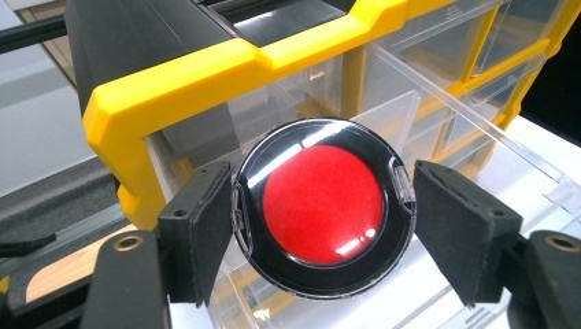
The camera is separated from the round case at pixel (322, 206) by 8.2 cm.
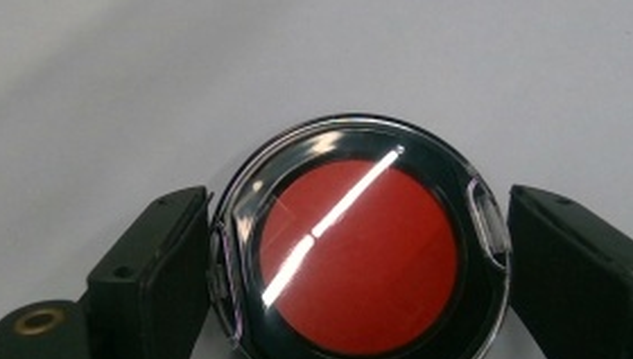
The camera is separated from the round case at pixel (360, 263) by 8.5 cm.
